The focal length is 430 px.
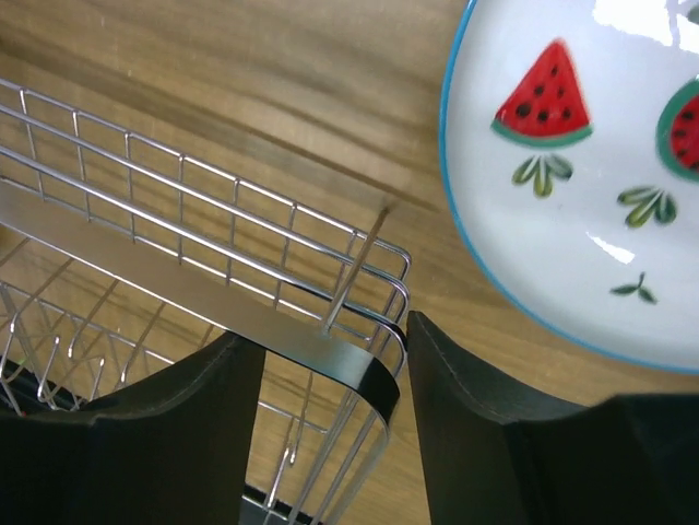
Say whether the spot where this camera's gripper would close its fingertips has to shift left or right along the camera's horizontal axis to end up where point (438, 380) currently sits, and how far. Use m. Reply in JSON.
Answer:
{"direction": "right", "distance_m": 0.025}

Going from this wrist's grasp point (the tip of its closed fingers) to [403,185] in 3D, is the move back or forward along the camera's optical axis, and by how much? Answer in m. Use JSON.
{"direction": "forward", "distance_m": 0.055}

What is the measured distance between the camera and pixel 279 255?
255mm

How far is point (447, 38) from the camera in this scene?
0.166 metres

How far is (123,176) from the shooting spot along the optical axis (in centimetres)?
26.3

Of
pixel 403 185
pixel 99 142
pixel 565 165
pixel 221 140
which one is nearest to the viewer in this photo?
pixel 565 165

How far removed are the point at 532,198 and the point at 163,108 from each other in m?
0.191

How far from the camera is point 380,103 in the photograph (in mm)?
188

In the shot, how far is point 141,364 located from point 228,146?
0.244m

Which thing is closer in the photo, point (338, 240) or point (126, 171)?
point (338, 240)

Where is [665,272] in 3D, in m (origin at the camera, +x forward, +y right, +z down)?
(0.178, 0.132, 0.003)

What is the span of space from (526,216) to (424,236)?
51 millimetres

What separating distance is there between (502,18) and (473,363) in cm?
12.3

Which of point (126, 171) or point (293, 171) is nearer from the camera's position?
point (293, 171)

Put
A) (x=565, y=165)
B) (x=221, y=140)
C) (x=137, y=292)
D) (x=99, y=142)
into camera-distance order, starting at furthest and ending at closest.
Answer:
(x=137, y=292), (x=99, y=142), (x=221, y=140), (x=565, y=165)

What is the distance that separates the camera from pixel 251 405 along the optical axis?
0.414 feet

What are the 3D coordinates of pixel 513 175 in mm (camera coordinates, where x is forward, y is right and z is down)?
(177, 67, -37)

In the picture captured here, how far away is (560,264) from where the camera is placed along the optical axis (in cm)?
19.0

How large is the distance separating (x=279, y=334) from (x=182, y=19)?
0.163 m

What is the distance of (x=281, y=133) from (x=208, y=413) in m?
0.155

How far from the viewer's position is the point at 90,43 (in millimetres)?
220

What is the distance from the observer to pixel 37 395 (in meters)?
0.472

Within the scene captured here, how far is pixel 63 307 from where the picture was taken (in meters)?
0.371

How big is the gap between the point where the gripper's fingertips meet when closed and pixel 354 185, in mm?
87

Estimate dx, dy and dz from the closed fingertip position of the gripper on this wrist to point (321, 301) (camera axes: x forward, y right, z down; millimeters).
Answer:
(113, -13, 3)

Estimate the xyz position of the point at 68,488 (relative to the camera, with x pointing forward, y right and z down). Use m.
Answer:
(0.052, -0.035, 0.027)

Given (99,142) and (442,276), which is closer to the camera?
(442,276)
